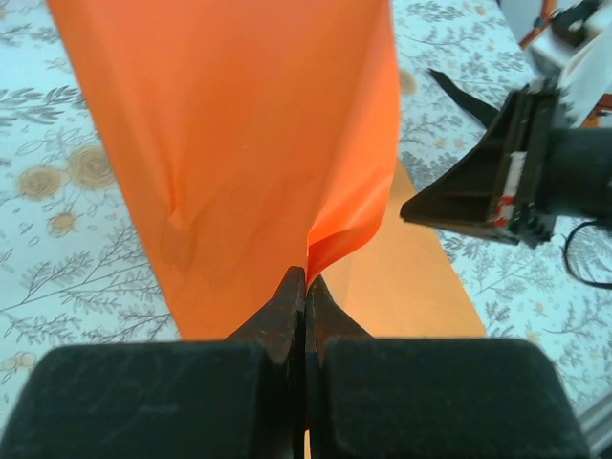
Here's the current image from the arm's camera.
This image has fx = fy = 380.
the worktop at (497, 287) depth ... 41.8 centimetres
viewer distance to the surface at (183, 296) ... 29.9 centimetres
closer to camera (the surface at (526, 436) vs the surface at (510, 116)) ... the surface at (526, 436)
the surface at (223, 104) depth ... 33.1 centimetres
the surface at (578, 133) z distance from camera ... 22.4 centimetres
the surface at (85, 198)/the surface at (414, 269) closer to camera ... the surface at (85, 198)
